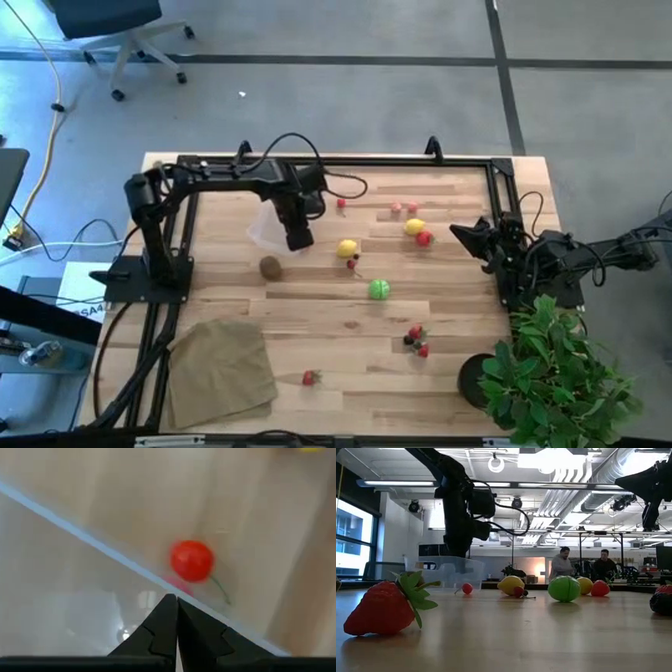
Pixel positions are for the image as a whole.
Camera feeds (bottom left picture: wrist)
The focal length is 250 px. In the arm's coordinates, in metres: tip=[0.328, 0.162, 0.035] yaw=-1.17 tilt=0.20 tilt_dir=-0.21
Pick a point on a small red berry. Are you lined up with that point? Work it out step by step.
Small red berry: pixel (193, 560)
Where the gripper would land: (167, 583)
Offset right in the picture: about 0.015 m
Offset up in the picture: about 0.014 m
Picture right, in the arm's axes = (cos(yaw), sin(yaw)) = (cos(-1.17), sin(-1.17)) = (0.390, -0.921)
Picture up, in the arm's axes = (-sin(yaw), cos(yaw)) = (0.921, 0.390)
Move = offset right * picture right + offset up * picture up = 0.015 * (0.390, -0.921) + 0.014 * (0.921, 0.390) = (0.019, -0.008) m
Target = tip + move = (0.328, 0.162) + (0.019, -0.008) = (0.347, 0.154) m
Length of the move = sqrt(0.019^2 + (-0.008)^2) = 0.021 m
Lined up (within 0.02 m)? 0.021 >= 0.02, so no
